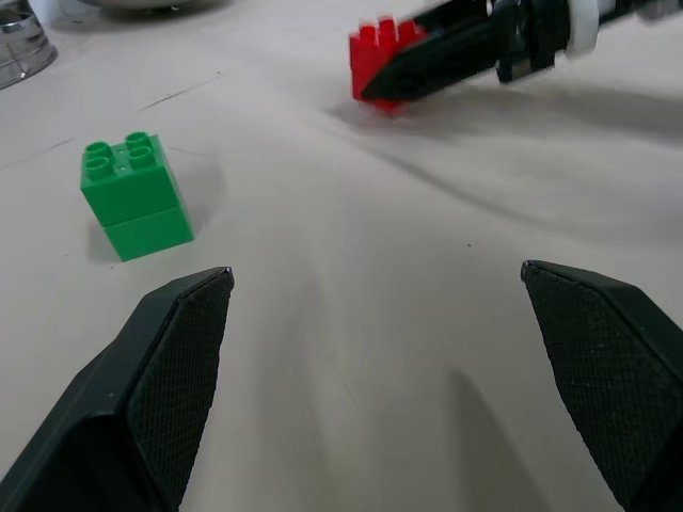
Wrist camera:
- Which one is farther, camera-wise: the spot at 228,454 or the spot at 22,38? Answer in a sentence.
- Checking the spot at 228,454 against the spot at 22,38, the farther from the camera turns out to be the spot at 22,38.
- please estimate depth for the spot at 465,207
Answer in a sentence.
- The spot at 465,207 has a depth from the camera of 0.191 metres.
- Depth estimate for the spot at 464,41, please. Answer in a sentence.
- Measured from the camera, the spot at 464,41 is 0.209 metres away.
